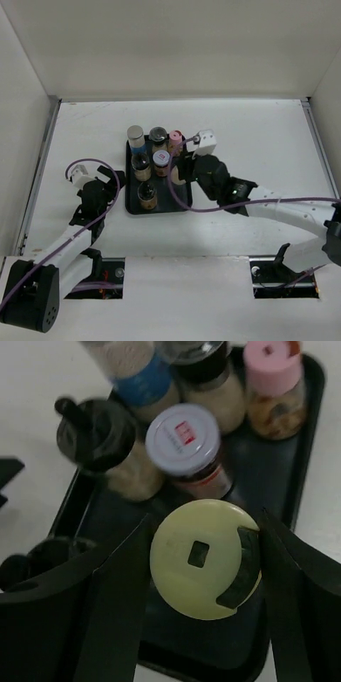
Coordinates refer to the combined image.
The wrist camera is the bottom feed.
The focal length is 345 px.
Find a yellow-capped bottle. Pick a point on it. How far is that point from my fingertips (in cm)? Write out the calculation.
Where the fingertips would meet: pixel (206, 520), depth ≈ 14.9 cm
Yellow-capped bottle: pixel (205, 558), depth ≈ 13.4 cm
Ahead = object depth - fingertip depth = 13.4 - 14.9 = -1.5 cm
Right of the fingertips ≈ 0.0 cm
Down from the fingertips ≈ 1.3 cm
Distance = sqrt(ahead^2 + right^2 + down^2) = sqrt((-1.5)^2 + 0.0^2 + 1.3^2) = 2.0 cm
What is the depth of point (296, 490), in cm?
33.5
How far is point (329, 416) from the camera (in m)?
0.373
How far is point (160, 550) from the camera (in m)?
0.135
